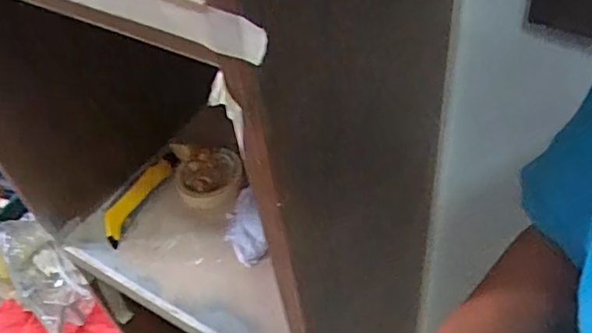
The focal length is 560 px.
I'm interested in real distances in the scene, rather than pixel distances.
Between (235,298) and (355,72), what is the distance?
1.206 feet

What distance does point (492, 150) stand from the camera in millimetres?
668

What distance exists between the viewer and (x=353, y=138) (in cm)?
55.1

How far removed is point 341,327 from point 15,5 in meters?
0.715

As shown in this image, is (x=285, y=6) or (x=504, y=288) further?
(x=504, y=288)

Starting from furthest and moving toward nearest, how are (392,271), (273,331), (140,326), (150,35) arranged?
1. (140,326)
2. (392,271)
3. (273,331)
4. (150,35)

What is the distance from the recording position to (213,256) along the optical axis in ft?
2.456

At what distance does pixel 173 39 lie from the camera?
0.286m

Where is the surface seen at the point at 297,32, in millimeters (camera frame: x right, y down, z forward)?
(1, -81, 342)

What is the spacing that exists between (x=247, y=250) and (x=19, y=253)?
2.418 feet

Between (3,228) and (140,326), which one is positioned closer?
(140,326)

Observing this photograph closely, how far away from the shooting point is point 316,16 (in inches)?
13.40

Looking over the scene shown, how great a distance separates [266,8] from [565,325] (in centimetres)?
28.5

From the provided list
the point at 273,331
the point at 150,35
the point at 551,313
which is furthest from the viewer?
the point at 273,331

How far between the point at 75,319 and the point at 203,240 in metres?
0.537

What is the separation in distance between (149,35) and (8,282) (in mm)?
1117

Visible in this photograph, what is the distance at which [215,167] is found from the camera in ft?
2.672

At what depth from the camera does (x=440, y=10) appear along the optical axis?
491mm

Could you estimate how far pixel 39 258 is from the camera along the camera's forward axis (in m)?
1.230

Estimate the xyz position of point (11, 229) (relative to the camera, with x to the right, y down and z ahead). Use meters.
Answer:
(-0.619, 0.136, 1.228)

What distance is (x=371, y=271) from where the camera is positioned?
2.820 feet

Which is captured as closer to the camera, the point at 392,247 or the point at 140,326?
the point at 392,247

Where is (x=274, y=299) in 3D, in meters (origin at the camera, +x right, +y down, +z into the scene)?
(-0.026, 0.162, 0.688)
